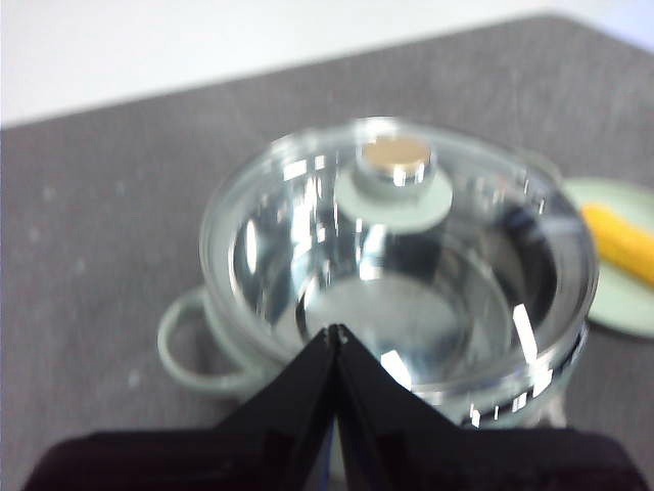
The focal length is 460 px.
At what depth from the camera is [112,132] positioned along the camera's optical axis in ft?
2.11

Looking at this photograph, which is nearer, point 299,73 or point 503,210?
point 503,210

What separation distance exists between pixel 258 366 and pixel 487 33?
0.84 meters

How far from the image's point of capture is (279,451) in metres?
0.06

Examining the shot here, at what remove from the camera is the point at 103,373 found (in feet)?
1.27

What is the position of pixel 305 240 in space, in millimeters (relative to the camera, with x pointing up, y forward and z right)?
(4, 387, -25)

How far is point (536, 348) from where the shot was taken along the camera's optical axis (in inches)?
9.54

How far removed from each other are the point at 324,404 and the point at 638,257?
435mm

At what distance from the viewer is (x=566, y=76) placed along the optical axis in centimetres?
73.6

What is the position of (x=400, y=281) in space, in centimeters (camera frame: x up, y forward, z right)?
(-3.0, 39.1, 5.5)

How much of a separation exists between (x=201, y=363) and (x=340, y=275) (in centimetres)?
13.8

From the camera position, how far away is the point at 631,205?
50.7 cm

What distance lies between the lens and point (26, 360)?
39.6 cm

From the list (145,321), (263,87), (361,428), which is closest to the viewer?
(361,428)

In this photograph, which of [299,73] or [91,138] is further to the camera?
[299,73]

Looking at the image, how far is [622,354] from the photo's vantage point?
38.8cm

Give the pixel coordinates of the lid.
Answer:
(399, 257)

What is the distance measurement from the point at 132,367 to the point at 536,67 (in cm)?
73.5
